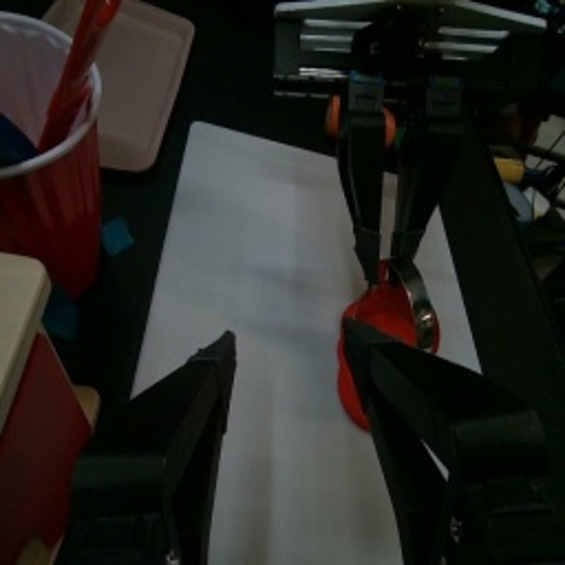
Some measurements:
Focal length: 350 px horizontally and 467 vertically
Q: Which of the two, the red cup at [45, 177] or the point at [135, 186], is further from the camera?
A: The point at [135, 186] is the farther one.
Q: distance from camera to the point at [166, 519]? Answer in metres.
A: 0.070 metres or so.
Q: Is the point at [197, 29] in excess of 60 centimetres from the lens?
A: nope
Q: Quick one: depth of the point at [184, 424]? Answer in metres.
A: About 0.082 metres from the camera.
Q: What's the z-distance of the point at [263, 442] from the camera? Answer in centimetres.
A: About 22.2 centimetres from the camera.
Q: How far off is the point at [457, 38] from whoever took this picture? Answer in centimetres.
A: I'd estimate 18.3 centimetres.
